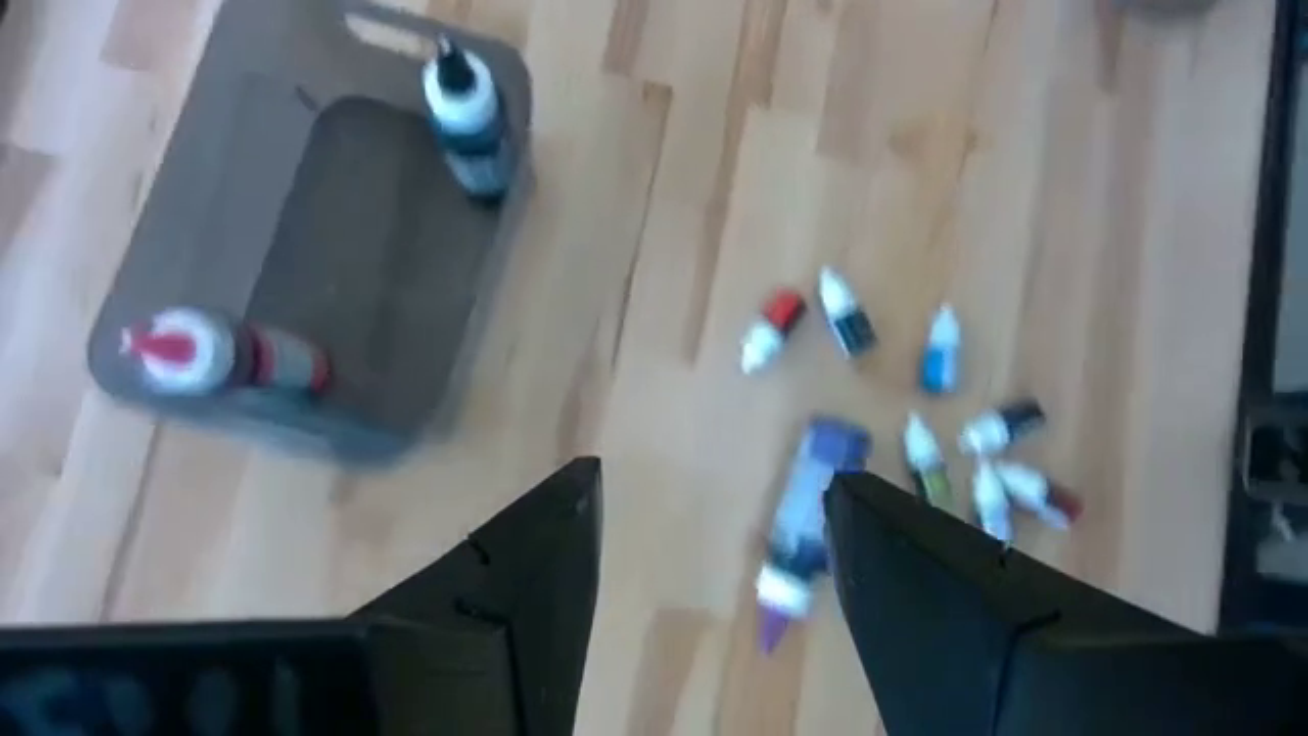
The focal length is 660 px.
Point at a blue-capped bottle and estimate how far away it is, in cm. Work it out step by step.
Pixel: (464, 105)
Opposite edges: (437, 130), (503, 110)
Size in pixels = sqrt((503 - 437)^2 + (130 - 110)^2) = 69 px
Real size: about 2.9 cm
Depth = focal length * real size / size in pixels = 660 * 2.9 / 69 = 27.7 cm
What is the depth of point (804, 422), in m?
0.366
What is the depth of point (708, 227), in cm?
37.4
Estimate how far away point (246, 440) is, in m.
0.341
